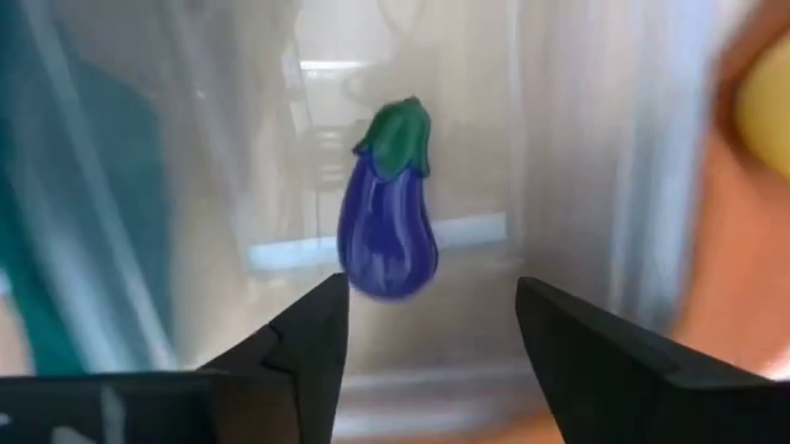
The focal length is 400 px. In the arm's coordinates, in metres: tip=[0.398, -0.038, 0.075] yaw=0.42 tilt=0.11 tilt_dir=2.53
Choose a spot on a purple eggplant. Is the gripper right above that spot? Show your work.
Purple eggplant: pixel (389, 210)
Where the gripper would land: (427, 258)
Offset right in the picture ≈ -0.013 m
Offset up in the picture ≈ 0.017 m
Picture right, in the arm's axes = (cos(yaw), sin(yaw)) = (cos(0.42), sin(0.42)) = (0.913, 0.408)
Picture up, in the arm's axes = (-sin(yaw), cos(yaw)) = (-0.408, 0.913)
Move = offset right × picture right + offset up × picture up = -0.013 × (0.913, 0.408) + 0.017 × (-0.408, 0.913) = (-0.019, 0.010) m
Target = tip + move = (0.398, -0.038) + (-0.019, 0.010) = (0.379, -0.028) m
Distance to move = √((-0.019)² + 0.010²) = 0.021 m
Lined up (within 0.02 m)? 0.021 ≥ 0.02, so no
